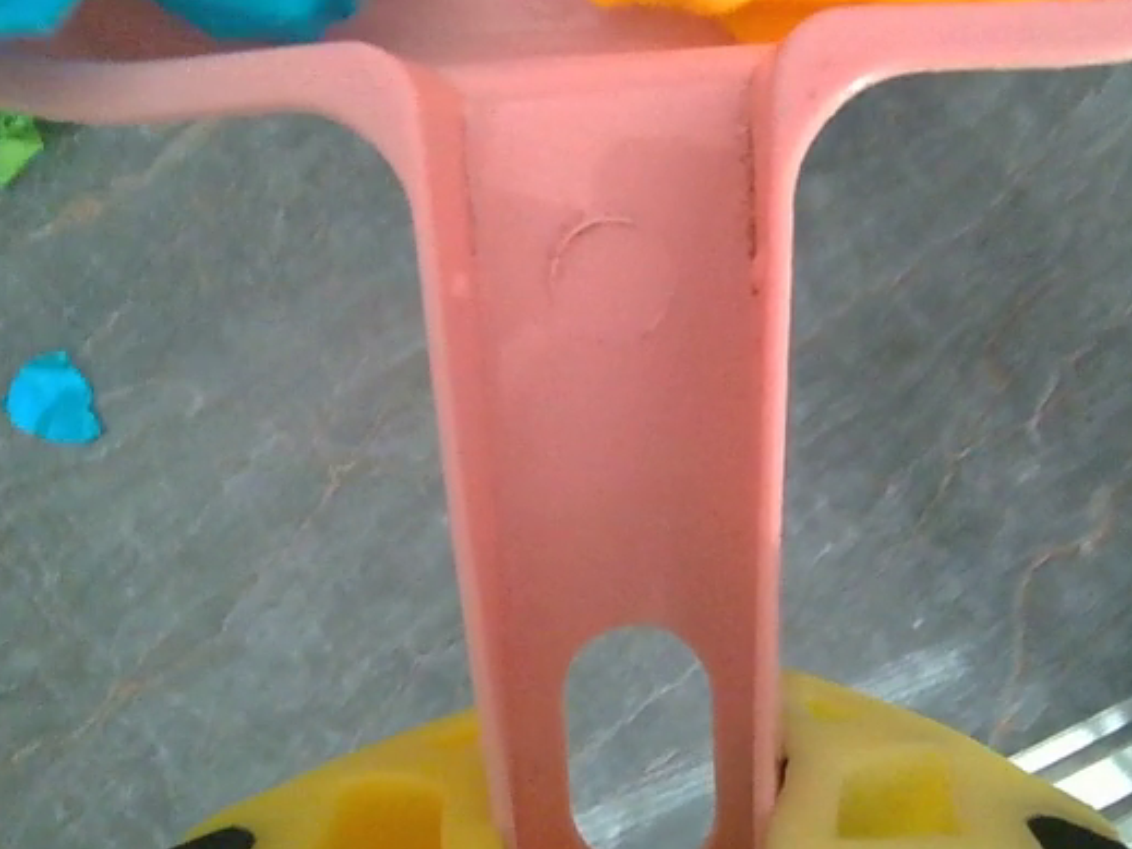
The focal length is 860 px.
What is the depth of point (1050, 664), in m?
0.414
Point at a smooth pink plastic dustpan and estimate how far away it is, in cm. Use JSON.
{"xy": [598, 162], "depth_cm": 6.5}
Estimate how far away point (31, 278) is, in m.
0.373
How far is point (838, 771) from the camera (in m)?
0.072
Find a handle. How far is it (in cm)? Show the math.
Location: (607, 245)
Edges: (453, 510), (778, 481)
Span in pixels = sqrt((778 - 453)^2 + (510 - 481)^2) = 326 px
Real span: about 2.6 cm
Distance = focal length * real span / span in pixels = 860 * 2.6 / 326 = 6.9 cm
